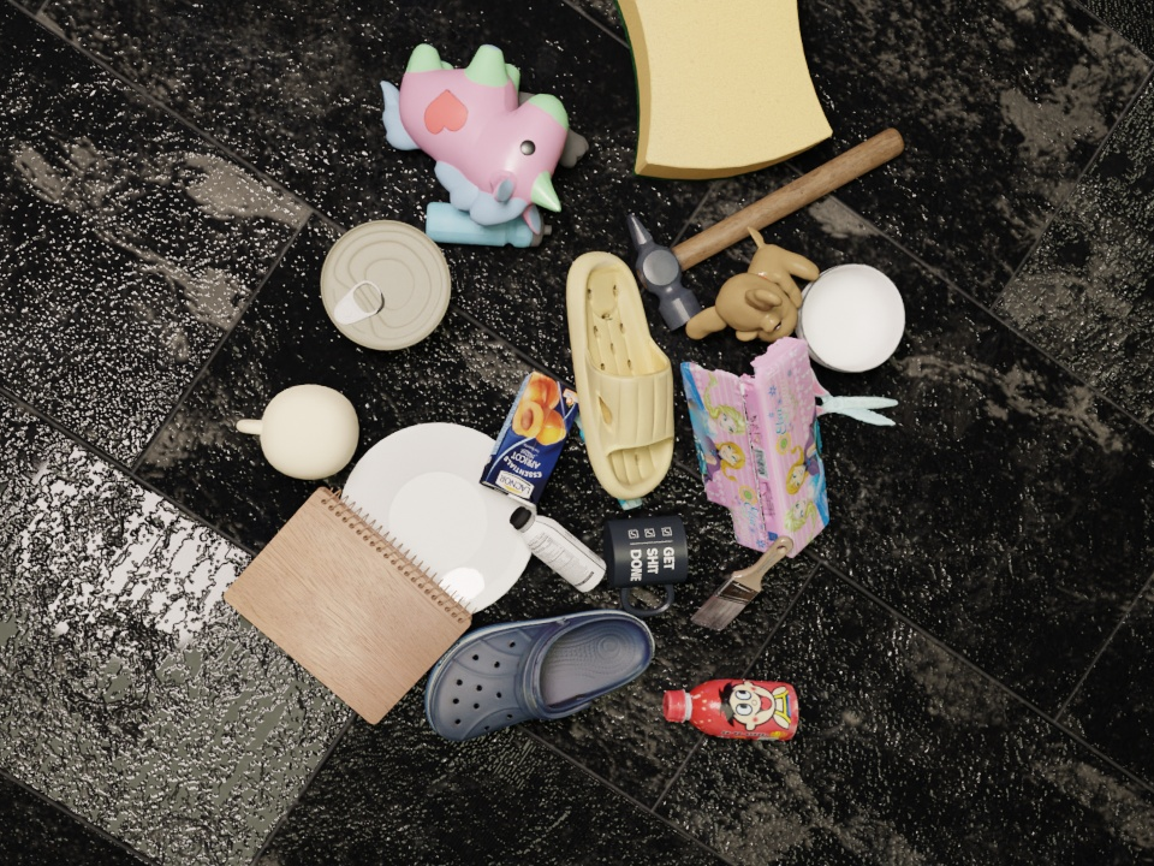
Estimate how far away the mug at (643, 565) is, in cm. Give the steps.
Opposite edges: (645, 517), (645, 617)
True size across the line of sight: about 10.5 cm
Size in the image = 617 - 517 = 100 px
Focal length: about 1100 px
Distance from the camera = focal length * true size / size in the image = 1100 * 10.5 / 100 = 115.5 cm
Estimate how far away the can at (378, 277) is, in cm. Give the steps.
Opposite edges: (320, 285), (451, 285)
True size across the line of sight: about 13.4 cm
Size in the image = 451 - 320 = 131 px
Distance from the camera = focal length * true size / size in the image = 1100 * 13.4 / 131 = 112.5 cm
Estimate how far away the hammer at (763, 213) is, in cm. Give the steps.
Opposite edges: (662, 317), (898, 130)
True size across the line of sight: about 32.1 cm
Size in the image = sqrt((898 - 662)^2 + (317 - 130)^2) = 301 px
Distance from the camera = focal length * true size / size in the image = 1100 * 32.1 / 301 = 117.3 cm
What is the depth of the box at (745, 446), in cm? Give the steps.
Opposite edges: (756, 357), (797, 555)
True size across the line of sight: about 21.1 cm
Size in the image = sqrt((797 - 756)^2 + (555 - 357)^2) = 202 px
Distance from the camera = focal length * true size / size in the image = 1100 * 21.1 / 202 = 114.9 cm
